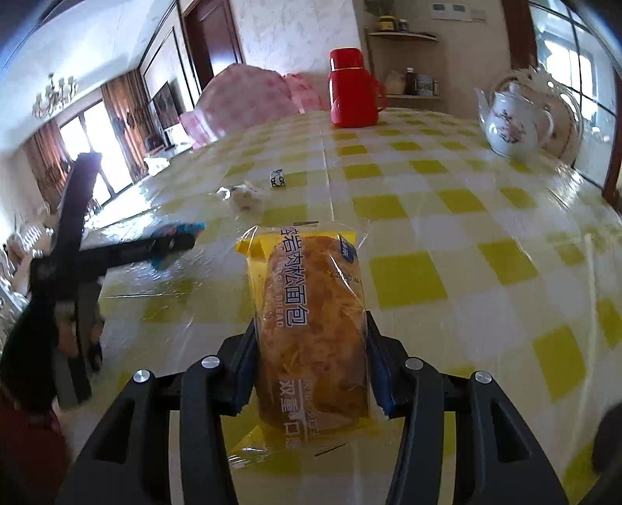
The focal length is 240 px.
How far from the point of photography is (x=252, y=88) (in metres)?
1.027

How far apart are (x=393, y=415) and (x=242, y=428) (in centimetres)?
10.2

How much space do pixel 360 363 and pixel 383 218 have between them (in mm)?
187

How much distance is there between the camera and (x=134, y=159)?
374.1cm

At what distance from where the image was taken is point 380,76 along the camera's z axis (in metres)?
0.941

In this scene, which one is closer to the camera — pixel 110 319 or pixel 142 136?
pixel 110 319

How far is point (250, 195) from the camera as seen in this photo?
29.9 cm

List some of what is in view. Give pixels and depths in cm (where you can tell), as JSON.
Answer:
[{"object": "yellow bread packet", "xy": [311, 323], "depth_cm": 9.6}, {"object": "candy", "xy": [277, 180], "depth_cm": 34.2}, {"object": "white packet", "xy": [245, 198], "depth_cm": 28.9}, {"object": "white teapot", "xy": [513, 121]}]

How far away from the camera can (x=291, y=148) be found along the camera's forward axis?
491mm

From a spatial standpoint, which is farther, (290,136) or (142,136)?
(142,136)

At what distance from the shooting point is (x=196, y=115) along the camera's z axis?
984 millimetres

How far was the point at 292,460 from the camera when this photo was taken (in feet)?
0.325

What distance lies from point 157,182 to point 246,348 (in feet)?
2.187

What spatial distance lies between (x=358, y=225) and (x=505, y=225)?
17.8 centimetres

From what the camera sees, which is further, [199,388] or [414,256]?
[414,256]

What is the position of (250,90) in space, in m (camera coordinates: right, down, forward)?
(-0.322, -0.897, 1.028)

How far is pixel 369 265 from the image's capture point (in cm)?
20.1

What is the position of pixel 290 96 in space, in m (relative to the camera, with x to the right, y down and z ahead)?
(-0.117, -0.916, 1.137)
